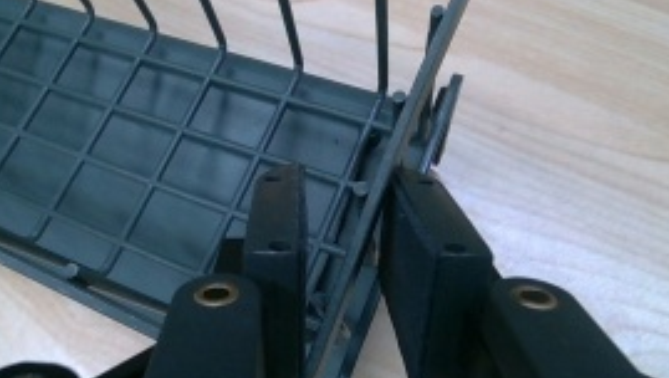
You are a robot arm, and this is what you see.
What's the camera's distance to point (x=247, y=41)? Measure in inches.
~9 inches
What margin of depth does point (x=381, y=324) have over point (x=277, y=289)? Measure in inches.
~4 inches
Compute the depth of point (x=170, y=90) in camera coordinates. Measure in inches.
~8 inches
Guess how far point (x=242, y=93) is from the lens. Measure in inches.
~8 inches
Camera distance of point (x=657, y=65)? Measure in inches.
~9 inches
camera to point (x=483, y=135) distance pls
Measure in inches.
~8 inches
